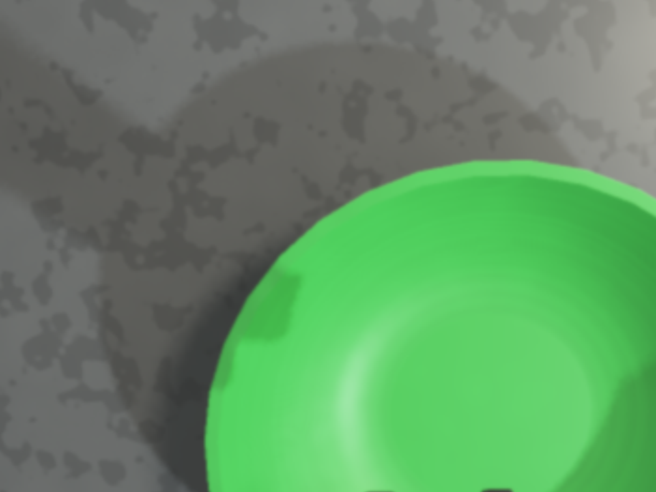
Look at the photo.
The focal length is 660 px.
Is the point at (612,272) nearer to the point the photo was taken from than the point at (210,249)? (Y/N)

Y.

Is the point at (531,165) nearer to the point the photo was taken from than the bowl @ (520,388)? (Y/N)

Y.

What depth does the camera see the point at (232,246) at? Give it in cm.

Roughly 19.8 cm.

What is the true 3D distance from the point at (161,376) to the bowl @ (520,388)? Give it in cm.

Roughly 10.6 cm.

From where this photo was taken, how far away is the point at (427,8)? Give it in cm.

Around 18.2 cm.

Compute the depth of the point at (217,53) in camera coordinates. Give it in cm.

It's roughly 19.3 cm from the lens.

